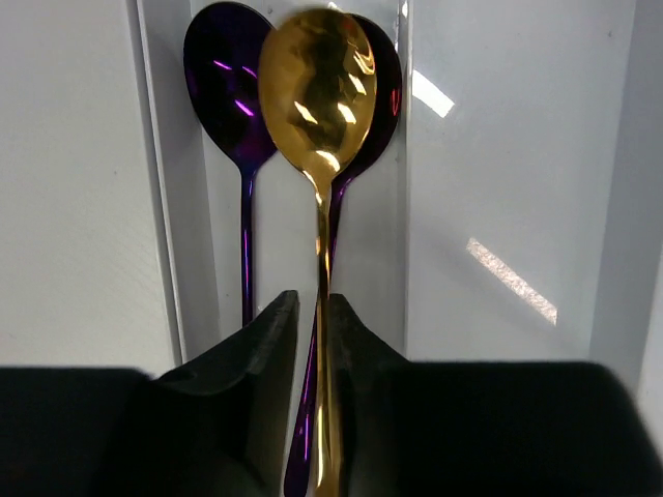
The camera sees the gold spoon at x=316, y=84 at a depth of 0.13 m.
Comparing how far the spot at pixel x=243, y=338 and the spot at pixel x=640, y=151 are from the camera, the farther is the spot at pixel x=640, y=151.
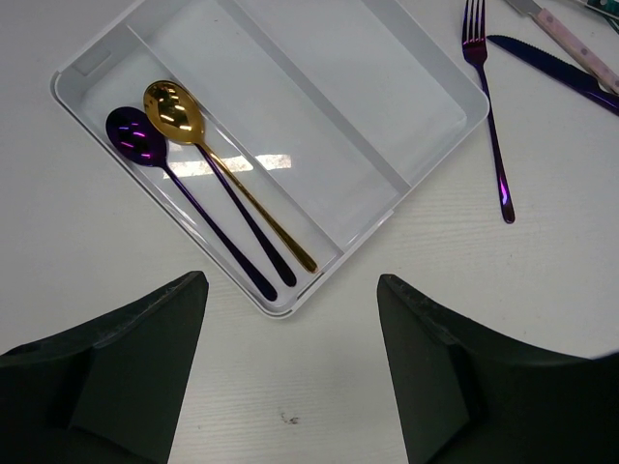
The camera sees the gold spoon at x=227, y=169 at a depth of 0.34 m.
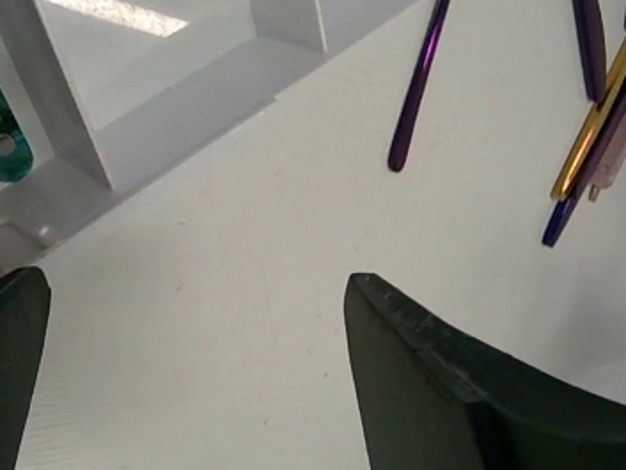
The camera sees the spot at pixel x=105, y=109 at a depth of 0.20 m.
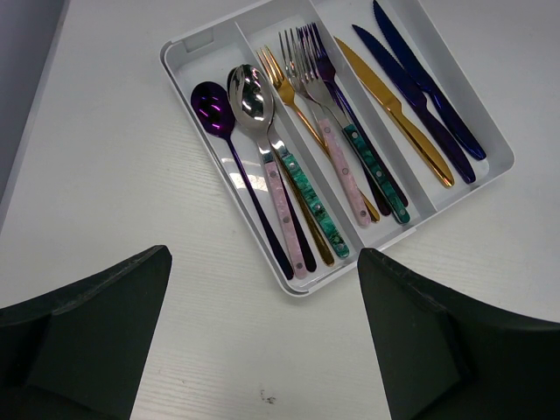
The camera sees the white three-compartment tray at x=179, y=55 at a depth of 0.34 m.
